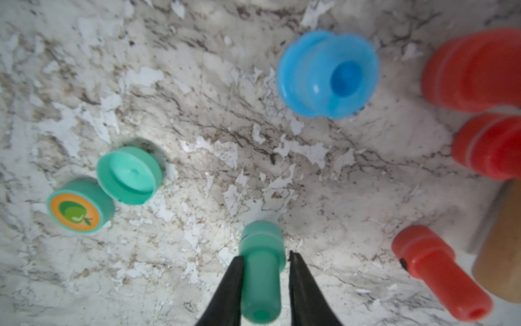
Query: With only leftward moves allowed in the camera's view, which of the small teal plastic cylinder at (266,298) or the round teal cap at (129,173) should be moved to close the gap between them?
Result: the small teal plastic cylinder
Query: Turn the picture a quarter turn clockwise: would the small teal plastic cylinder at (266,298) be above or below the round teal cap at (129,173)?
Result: below
